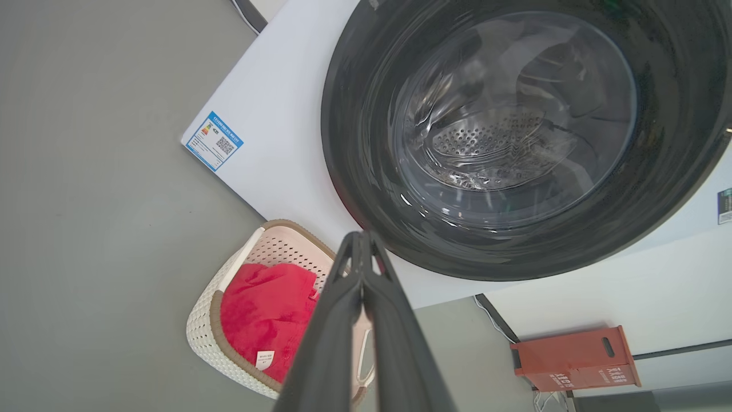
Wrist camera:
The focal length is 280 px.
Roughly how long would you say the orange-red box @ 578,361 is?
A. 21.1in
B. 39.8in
A
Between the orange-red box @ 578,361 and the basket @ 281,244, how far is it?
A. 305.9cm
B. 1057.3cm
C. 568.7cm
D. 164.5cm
D
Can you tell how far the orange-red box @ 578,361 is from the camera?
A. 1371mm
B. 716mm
A
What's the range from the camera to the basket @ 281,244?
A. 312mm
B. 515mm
B
